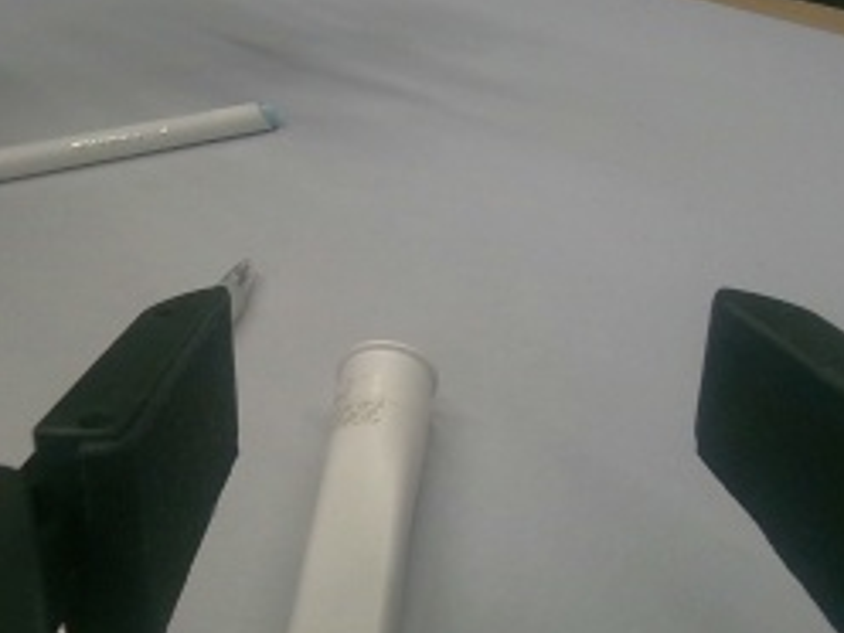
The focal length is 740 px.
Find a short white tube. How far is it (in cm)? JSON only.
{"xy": [348, 583], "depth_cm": 14.3}
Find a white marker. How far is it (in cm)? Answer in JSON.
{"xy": [39, 158], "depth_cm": 30.5}
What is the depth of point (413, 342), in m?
0.224
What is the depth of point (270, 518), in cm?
17.9
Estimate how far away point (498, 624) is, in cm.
15.6
